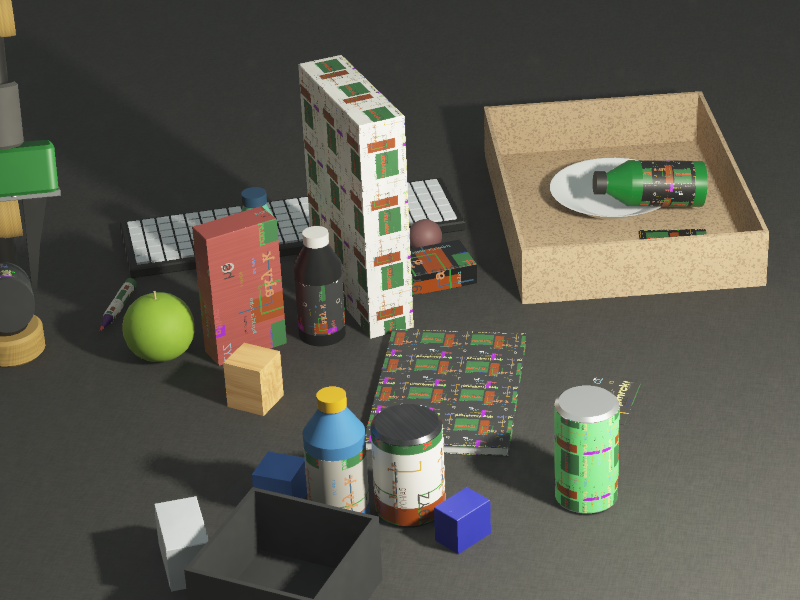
depth of the block at pixel (253, 379) - 7.6 feet
range to the bin at pixel (288, 553) - 6.9 feet
distance from camera to the box at pixel (179, 537) - 6.8 feet
viewer distance to the book at pixel (456, 385) - 7.7 feet
the spot at pixel (622, 382) distance from lens - 7.8 feet
